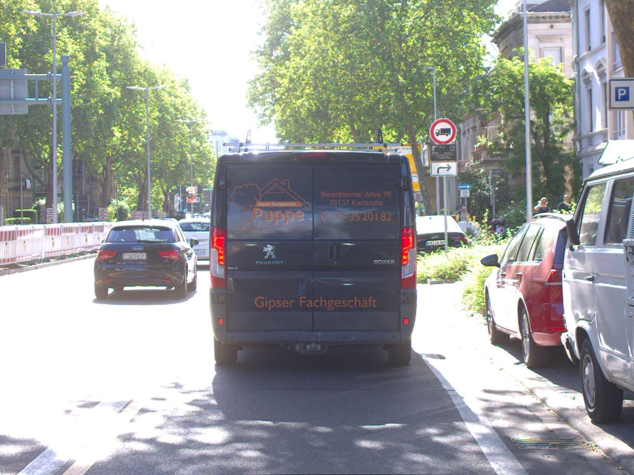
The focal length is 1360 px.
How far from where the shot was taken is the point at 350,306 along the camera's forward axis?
12744 mm

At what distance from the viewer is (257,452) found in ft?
28.9

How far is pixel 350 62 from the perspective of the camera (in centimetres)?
6641

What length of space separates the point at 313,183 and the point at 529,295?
237 centimetres

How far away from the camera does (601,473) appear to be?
8142 millimetres

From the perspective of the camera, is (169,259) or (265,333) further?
(169,259)

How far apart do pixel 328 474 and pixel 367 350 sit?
5557 millimetres

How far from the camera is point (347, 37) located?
219 ft

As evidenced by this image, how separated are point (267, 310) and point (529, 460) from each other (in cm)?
469

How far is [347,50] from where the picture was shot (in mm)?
67215

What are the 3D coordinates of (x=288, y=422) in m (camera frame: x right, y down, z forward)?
(-0.21, 1.36, 9.99)

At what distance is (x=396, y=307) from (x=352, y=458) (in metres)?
4.32

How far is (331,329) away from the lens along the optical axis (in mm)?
12770

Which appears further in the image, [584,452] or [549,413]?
[549,413]

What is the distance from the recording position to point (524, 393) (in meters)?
11.7

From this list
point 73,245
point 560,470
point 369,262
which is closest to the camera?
point 560,470

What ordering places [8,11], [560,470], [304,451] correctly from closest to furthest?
[560,470] → [304,451] → [8,11]

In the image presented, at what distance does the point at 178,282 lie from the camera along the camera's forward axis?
78.8 feet

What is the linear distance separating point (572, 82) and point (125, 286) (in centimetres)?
4799

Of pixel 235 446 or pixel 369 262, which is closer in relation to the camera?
pixel 235 446

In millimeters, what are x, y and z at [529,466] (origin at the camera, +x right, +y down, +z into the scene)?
(1323, 1412, 8425)

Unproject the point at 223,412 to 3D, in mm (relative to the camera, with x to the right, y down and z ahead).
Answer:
(-727, 1353, 10598)

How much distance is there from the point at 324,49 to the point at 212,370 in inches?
2287
